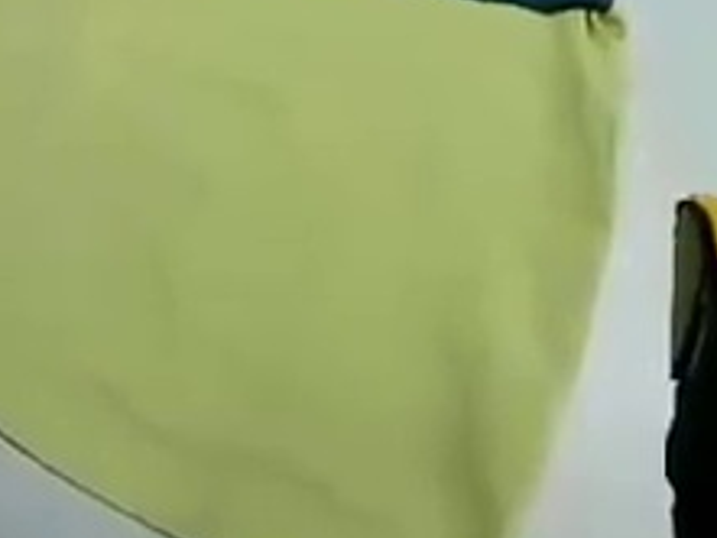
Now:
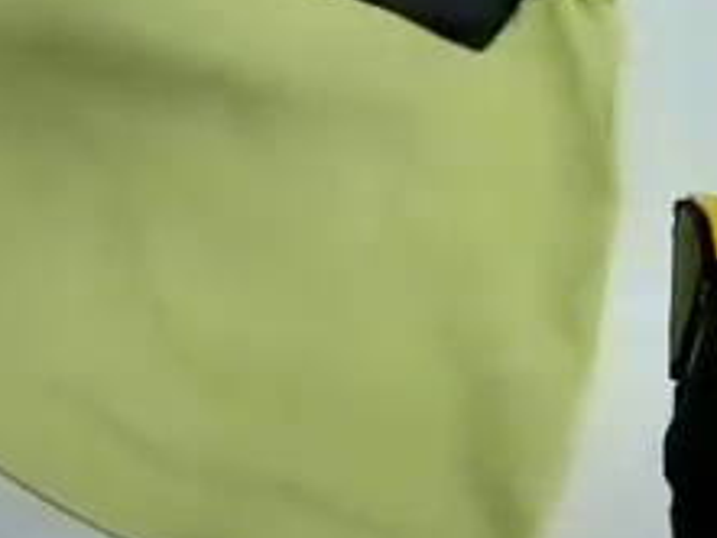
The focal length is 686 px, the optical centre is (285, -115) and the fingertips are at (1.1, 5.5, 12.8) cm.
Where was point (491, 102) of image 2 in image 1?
[500, 120]
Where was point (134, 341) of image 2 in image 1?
[138, 324]
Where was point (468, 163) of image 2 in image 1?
[473, 176]
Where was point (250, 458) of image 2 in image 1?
[244, 438]
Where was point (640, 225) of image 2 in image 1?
[633, 244]
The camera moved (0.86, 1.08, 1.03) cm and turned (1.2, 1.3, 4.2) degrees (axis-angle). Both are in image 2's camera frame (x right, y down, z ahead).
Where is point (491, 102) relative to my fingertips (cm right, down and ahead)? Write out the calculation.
Same point in image 1: (500, 120)
Lens distortion: too large to triangulate
Estimated depth ≈ 21.7 cm
Right of the camera ≈ 7.0 cm
Down from the camera ≈ 7.3 cm
From the fingertips = (right, down, depth) - fingertips = (7.0, 7.3, 21.7) - (1.1, 5.5, 12.8) = (5.9, 1.8, 8.9) cm
Would closing now pinch that exact spot? no
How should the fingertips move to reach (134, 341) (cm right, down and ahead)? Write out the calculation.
Same point in image 1: (138, 324)
Lens distortion: too large to triangulate
Estimated depth ≈ 16.3 cm
Right of the camera ≈ -4.4 cm
Down from the camera ≈ 13.2 cm
From the fingertips = (right, down, depth) - fingertips = (-4.4, 13.2, 16.3) - (1.1, 5.5, 12.8) = (-5.5, 7.7, 3.5) cm
Would closing now pinch that exact spot? no
